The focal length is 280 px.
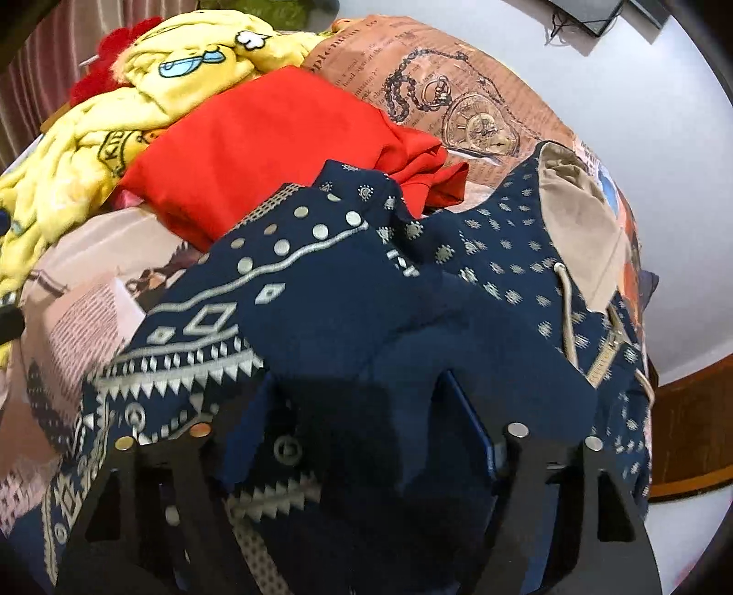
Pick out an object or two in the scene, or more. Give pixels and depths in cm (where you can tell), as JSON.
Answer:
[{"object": "hoodie", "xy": [412, 293], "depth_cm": 12.4}, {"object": "cord", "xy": [566, 316]}]

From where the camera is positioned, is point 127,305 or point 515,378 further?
point 127,305

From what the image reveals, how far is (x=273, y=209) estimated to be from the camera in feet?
0.48

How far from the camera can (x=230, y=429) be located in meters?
0.07

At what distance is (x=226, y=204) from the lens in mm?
158

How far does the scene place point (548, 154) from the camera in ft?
0.83

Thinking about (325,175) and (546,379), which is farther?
(325,175)

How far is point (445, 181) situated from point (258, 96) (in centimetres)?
19.4

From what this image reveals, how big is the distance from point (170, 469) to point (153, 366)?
0.07 metres

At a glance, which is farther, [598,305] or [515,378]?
[598,305]

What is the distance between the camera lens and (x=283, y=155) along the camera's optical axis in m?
0.18

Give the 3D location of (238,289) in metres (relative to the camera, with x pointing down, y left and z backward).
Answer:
(-0.006, 0.056, -0.123)

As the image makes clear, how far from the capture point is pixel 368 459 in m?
0.10

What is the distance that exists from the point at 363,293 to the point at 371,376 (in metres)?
0.04

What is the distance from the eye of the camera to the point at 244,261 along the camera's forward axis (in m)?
0.13

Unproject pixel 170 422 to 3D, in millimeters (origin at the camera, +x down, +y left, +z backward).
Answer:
(49, 78, -90)

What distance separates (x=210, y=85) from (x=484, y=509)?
1.227 feet

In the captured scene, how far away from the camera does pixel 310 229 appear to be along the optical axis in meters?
0.13
